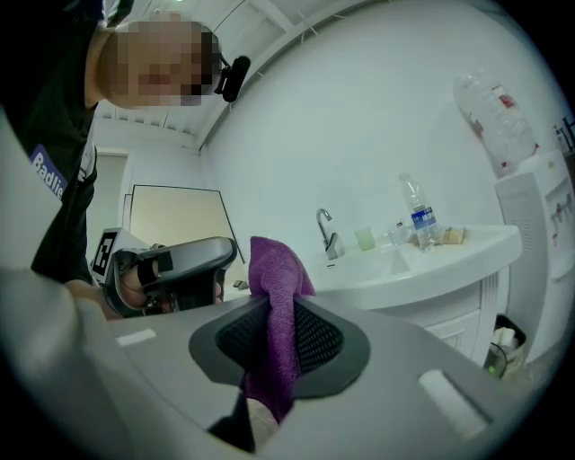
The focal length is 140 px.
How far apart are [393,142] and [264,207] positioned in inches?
38.79

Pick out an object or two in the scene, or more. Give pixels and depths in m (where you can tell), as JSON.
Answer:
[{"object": "bottle", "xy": [420, 218]}, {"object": "purple cloth", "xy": [271, 270], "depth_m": 0.103}, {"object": "faucet", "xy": [331, 250], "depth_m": 0.670}]

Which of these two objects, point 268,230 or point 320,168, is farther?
point 268,230

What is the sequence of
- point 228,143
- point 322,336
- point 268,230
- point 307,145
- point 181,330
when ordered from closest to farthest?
1. point 181,330
2. point 322,336
3. point 307,145
4. point 268,230
5. point 228,143

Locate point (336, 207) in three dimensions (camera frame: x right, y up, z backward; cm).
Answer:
(29.5, 12.1, -76.1)

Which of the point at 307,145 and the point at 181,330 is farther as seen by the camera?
the point at 307,145

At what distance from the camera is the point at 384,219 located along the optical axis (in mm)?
612

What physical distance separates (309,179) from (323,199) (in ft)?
0.554

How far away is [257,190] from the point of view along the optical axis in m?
1.155

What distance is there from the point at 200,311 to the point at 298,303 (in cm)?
6.4

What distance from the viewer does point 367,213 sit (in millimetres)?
663

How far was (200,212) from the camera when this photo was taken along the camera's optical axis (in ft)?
4.161

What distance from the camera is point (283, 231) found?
1.007m

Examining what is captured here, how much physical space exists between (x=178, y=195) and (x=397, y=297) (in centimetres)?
165.4

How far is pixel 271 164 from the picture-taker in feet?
3.414

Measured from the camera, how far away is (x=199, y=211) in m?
1.261

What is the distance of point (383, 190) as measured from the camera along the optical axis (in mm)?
605

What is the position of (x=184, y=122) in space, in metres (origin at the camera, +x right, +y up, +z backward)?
(-1.513, 1.573, -1.439)
